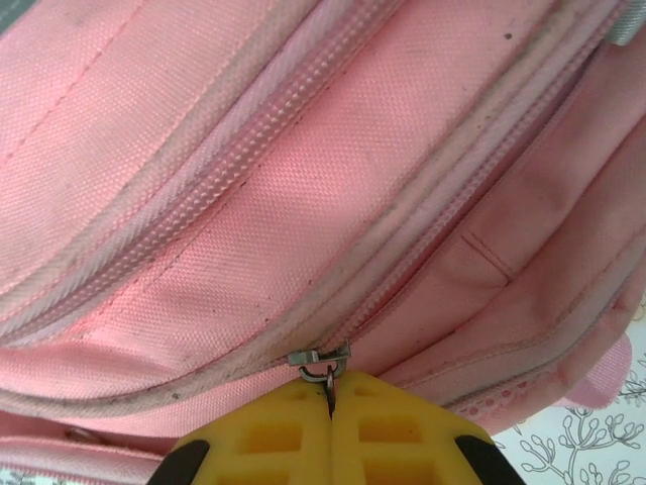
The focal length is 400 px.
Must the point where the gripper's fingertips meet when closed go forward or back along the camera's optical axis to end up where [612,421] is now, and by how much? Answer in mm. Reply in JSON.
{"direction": "forward", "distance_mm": 81}

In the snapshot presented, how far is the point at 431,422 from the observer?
0.07 metres

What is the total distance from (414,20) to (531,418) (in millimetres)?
177

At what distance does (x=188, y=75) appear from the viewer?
0.07 meters

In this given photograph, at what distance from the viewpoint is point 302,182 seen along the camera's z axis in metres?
0.07

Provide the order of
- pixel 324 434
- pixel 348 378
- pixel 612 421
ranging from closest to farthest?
pixel 324 434 → pixel 348 378 → pixel 612 421

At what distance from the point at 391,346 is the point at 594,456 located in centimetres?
14.7

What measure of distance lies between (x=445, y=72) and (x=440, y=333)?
6.1cm

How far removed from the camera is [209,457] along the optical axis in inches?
2.29

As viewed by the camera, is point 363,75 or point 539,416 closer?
point 363,75

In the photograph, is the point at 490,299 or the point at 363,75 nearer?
the point at 363,75

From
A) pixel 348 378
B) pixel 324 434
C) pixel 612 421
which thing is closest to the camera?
pixel 324 434

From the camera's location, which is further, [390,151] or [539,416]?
[539,416]

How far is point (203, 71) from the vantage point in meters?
0.07

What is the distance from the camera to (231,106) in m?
0.07

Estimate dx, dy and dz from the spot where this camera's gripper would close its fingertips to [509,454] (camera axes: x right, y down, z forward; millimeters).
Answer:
(81, 59, 81)

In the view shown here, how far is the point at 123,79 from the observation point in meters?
0.07

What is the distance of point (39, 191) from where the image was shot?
75mm

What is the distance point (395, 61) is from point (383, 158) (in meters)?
0.02

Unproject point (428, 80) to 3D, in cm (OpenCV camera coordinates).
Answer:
(1.8, -2.8, 6.7)

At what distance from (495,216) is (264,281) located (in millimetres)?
58

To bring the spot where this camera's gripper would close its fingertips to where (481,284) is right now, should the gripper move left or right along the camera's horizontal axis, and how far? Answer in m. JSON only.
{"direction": "right", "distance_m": 0.038}

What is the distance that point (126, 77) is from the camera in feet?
0.23

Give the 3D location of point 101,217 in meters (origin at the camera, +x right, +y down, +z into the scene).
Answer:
(-0.041, -0.004, 0.071)

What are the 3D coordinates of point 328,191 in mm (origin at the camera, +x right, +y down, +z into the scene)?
(0, -9, 71)

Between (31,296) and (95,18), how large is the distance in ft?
0.18

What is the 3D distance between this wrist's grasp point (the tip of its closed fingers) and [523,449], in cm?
13.2
